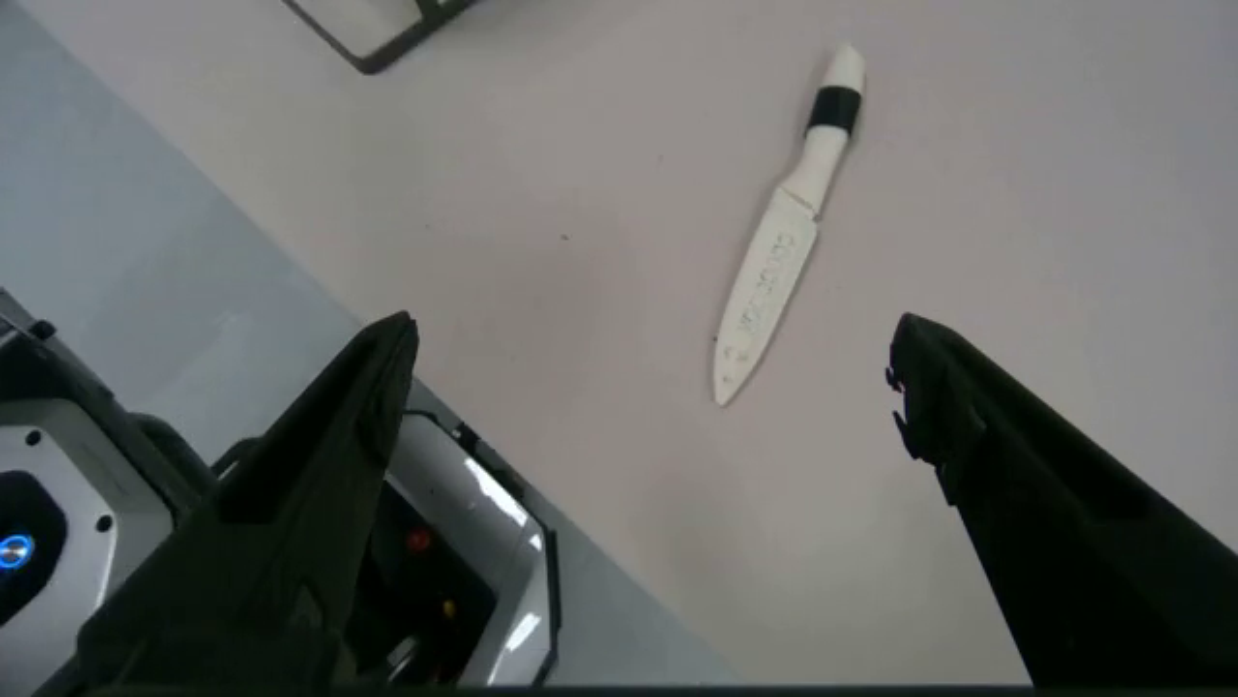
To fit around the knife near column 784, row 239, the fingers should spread 2.7 cm.
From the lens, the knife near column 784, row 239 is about 29.4 cm away.
